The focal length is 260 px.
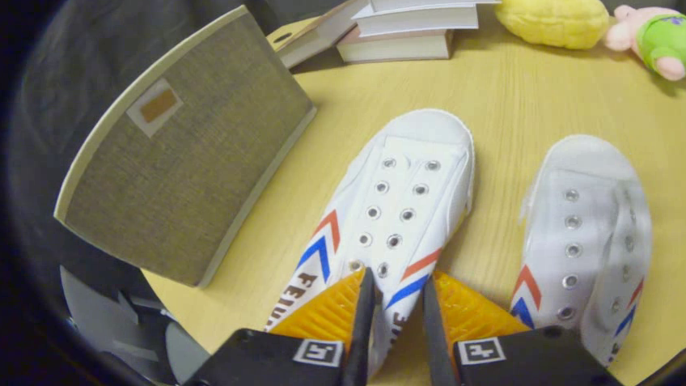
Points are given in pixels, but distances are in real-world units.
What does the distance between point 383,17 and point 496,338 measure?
370 mm

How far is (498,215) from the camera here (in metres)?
0.167

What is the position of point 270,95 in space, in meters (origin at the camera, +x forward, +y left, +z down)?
(0.256, 0.081, -0.114)

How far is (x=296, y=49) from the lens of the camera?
0.332 m

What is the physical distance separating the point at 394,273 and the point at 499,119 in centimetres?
18.5

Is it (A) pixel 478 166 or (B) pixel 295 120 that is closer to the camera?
(A) pixel 478 166

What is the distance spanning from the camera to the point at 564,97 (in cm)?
17.8

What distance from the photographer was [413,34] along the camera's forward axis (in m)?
0.266

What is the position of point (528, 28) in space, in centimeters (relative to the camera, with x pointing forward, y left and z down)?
(20.7, -21.9, -23.7)

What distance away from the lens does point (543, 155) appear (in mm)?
168

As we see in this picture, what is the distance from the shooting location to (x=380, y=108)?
0.275 metres

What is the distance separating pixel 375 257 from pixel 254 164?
18.3 cm

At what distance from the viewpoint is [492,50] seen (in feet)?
0.837

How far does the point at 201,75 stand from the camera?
0.609ft

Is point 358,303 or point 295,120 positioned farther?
point 295,120

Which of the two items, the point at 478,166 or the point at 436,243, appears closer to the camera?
the point at 436,243

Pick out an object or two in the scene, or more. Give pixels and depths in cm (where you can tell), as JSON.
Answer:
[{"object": "storage box", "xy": [187, 178], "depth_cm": 20.8}, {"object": "yellow plush", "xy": [552, 13], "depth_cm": 16.4}, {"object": "small pink plush toy", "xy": [662, 41]}, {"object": "white canvas sneaker", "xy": [396, 209]}]

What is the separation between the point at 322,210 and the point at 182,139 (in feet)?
0.475
